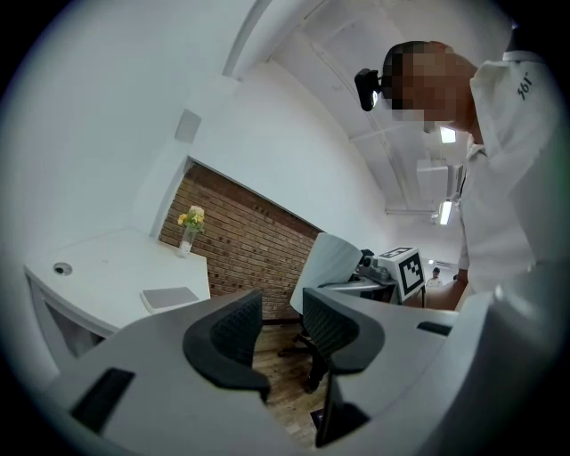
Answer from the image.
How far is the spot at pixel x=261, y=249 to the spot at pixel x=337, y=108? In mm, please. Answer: 2164 millimeters
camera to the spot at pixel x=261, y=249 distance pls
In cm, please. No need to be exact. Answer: 138 centimeters
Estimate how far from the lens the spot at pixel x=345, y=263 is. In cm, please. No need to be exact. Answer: 18 centimeters
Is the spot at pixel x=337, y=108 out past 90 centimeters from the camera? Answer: yes
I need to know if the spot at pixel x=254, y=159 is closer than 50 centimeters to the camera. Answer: no
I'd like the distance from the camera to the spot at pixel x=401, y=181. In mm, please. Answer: 2274 millimeters
